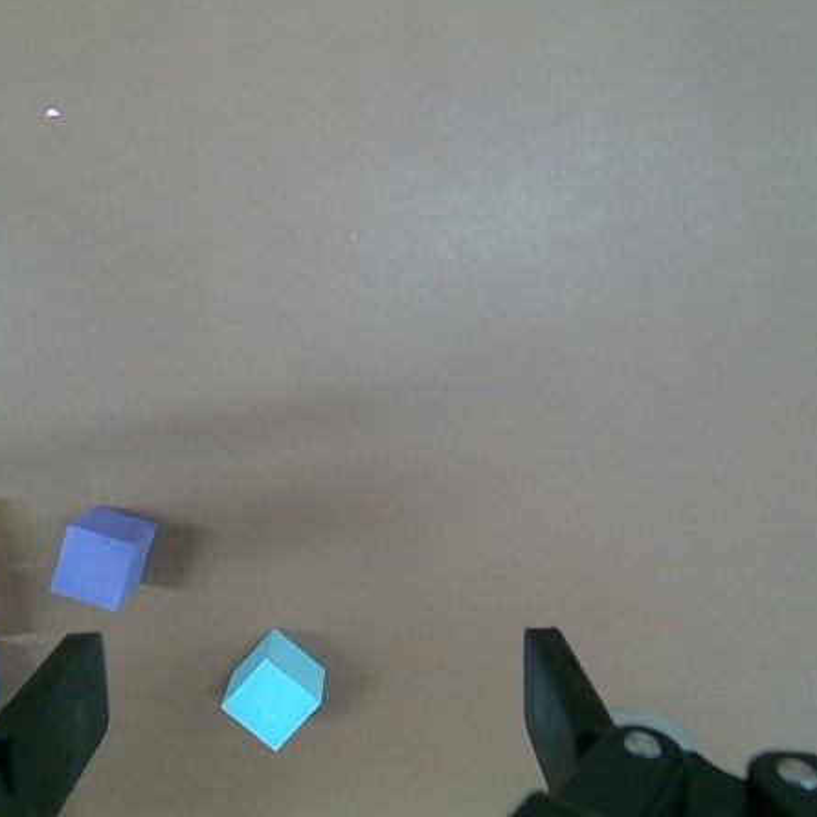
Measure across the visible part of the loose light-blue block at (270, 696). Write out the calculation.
Real span ≈ 7.7 cm
Endpoints: (246, 727), (305, 653)
Apparent span = √((305 − 246)² + (727 − 653)²) = 95 px
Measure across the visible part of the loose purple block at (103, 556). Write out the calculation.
Real span ≈ 8.0 cm
Endpoints: (89, 602), (118, 509)
Apparent span = √((118 − 89)² + (602 − 509)²) = 97 px
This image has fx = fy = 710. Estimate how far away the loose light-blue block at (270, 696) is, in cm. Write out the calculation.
Distance from the camera = focal length × real span ÷ apparent span = 710 × 7.7 ÷ 95 = 57.5 cm
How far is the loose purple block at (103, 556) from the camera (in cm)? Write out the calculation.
Distance from the camera = focal length × real span ÷ apparent span = 710 × 8.0 ÷ 97 = 58.6 cm
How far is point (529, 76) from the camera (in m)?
0.58
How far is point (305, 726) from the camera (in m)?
0.65
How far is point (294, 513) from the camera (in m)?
0.63
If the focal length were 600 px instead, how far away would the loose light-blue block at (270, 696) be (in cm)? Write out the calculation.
Distance from the camera = focal length × real span ÷ apparent span = 600 × 7.7 ÷ 95 = 48.6 cm
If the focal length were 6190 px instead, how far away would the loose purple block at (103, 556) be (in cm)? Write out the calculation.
Distance from the camera = focal length × real span ÷ apparent span = 6190 × 8.0 ÷ 97 = 510.5 cm
